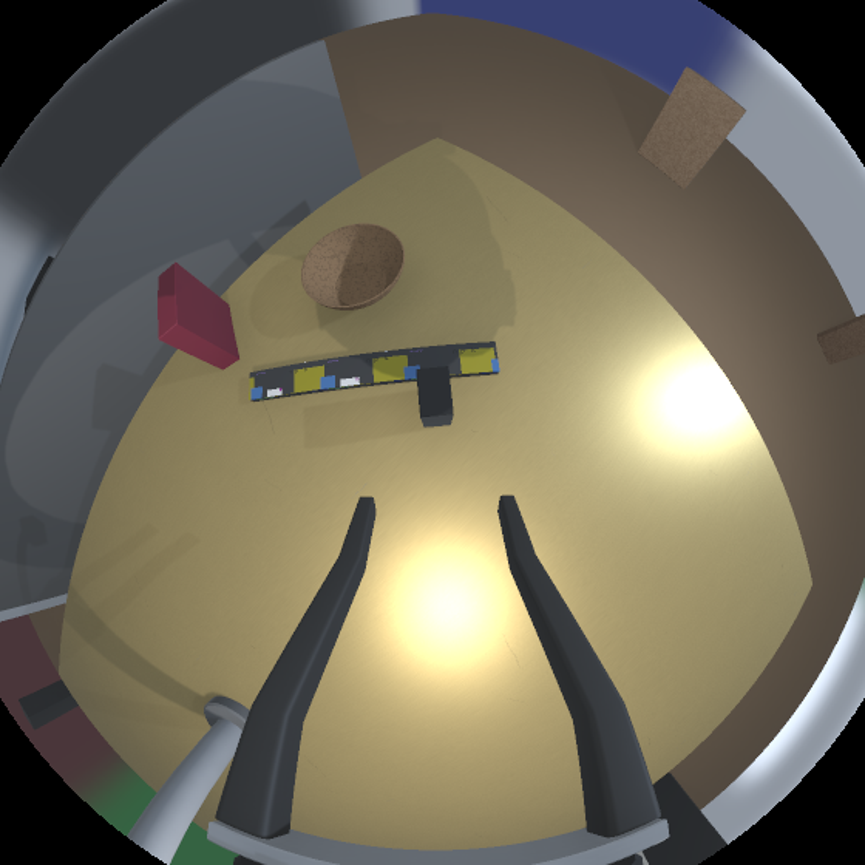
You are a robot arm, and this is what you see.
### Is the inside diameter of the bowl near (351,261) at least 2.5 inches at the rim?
Yes.

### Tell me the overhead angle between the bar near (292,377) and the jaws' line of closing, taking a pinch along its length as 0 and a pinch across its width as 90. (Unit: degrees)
Roughly 5°.

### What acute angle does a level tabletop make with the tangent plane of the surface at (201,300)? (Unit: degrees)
Roughly 90°.

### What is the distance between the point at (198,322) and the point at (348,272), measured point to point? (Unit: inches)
Roughly 5.8 inches.

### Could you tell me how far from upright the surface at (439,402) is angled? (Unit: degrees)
Roughly 90°.

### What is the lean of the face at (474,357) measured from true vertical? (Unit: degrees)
Roughly 90°.

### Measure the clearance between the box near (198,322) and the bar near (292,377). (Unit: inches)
Roughly 1.1 inches.

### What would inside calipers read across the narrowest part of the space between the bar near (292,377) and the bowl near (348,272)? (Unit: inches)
Roughly 1.5 inches.

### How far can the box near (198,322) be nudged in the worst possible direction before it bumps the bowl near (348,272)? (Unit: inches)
Roughly 3.7 inches.

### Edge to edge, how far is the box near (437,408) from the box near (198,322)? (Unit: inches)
Roughly 7.2 inches.

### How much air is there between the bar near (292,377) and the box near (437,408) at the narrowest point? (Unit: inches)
Roughly 0.3 inches.

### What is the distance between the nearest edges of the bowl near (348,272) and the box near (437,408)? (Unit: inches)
Roughly 2.9 inches.

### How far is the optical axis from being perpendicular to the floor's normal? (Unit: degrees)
Roughly 84°.

